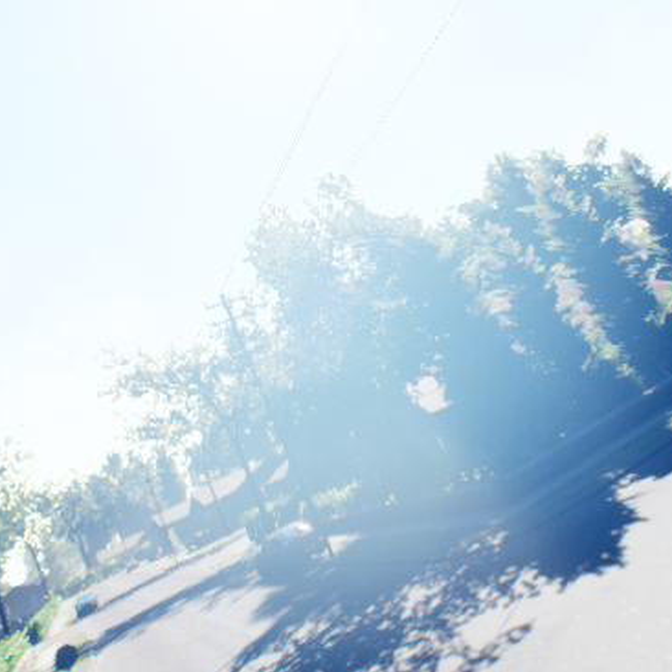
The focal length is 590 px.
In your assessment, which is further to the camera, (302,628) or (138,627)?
(138,627)

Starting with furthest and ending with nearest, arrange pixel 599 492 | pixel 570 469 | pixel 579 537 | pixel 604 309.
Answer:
pixel 604 309 > pixel 570 469 > pixel 599 492 > pixel 579 537

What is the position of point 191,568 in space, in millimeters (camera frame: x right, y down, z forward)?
(-12547, 19237, 52678)

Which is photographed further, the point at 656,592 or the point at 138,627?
the point at 138,627

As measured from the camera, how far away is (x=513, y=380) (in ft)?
72.3

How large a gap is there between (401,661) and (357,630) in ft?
10.4

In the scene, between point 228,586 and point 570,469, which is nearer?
point 570,469

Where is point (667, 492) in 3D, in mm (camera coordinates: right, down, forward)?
(7099, 3234, 14083)

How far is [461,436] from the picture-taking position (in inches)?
914

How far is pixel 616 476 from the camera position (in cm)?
1714

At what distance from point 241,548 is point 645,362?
33878 millimetres

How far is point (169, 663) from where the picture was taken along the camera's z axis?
20460mm

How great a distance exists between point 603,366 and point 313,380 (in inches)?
464

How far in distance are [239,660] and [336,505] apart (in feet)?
49.9

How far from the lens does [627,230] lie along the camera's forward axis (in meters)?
62.0

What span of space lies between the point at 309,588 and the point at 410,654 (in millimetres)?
10731

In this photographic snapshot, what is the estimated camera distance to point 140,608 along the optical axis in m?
40.8

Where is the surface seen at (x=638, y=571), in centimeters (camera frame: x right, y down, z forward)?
(488, 373, 1080)

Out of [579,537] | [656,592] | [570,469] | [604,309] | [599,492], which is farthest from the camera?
[604,309]

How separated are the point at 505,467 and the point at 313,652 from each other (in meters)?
8.79

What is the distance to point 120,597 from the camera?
58503 mm

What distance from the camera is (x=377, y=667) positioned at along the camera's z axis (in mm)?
12010

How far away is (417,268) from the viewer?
23.6 metres
